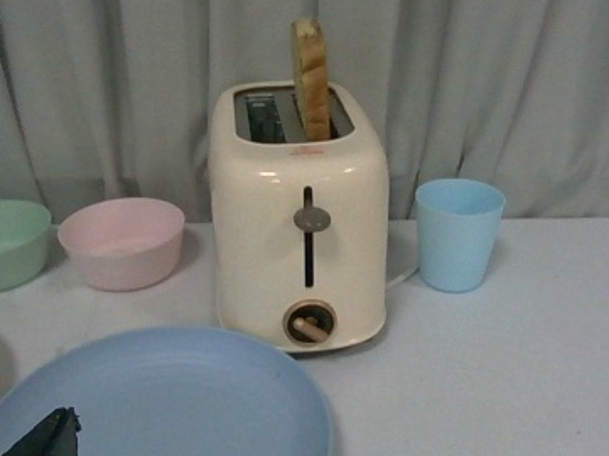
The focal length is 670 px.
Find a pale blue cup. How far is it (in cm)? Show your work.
Position in the image: (456, 249)
Edges: (461, 179), (461, 291)
Span in the image = 291 − 179 = 112 px
Physical span ≈ 10.2 cm
Depth = focal length × physical span / span in the image = 670 × 10.2 / 112 = 61.0 cm
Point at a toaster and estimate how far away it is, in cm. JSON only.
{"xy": [297, 203], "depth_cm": 45.2}
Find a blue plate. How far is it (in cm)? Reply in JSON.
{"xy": [208, 429], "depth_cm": 45.6}
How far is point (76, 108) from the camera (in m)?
0.648
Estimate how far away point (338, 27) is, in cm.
59.2
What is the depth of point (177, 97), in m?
0.629
